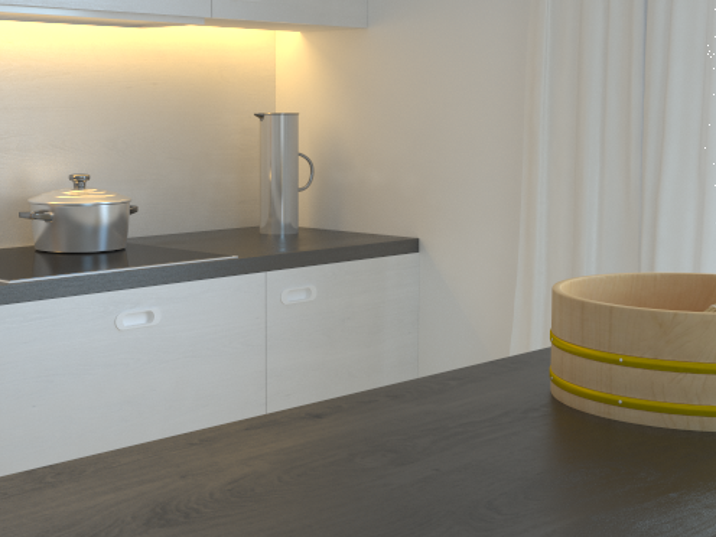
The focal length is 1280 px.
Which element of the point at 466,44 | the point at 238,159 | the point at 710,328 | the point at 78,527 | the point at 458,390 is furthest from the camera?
the point at 238,159

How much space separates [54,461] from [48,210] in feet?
2.26

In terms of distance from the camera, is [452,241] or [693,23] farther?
[452,241]

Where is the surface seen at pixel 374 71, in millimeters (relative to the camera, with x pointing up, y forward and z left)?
(573, 3691, -48)

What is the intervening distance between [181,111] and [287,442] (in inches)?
94.6

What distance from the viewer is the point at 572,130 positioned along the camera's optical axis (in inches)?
125

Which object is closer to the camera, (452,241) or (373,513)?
(373,513)

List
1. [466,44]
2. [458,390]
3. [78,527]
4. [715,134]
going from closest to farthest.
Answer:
[78,527], [458,390], [715,134], [466,44]

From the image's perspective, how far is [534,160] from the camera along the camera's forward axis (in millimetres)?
3249

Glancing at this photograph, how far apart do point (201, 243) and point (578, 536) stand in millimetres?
2441

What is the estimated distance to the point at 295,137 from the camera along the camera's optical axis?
146 inches

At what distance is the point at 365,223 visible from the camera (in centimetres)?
377

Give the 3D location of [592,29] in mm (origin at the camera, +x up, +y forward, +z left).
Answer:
(581, 3092, -569)

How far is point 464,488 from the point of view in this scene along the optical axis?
127cm

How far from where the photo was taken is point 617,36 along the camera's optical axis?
307 cm

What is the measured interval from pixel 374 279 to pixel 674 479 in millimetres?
2229

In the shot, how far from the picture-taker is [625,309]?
153cm

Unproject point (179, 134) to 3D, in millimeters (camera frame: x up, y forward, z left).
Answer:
(391, 3711, 522)

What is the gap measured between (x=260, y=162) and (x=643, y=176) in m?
1.20

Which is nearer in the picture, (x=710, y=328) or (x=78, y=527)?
(x=78, y=527)

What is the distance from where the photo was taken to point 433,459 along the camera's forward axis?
1371 millimetres

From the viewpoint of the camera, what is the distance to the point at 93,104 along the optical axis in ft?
11.4

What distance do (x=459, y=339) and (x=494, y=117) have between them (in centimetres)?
63
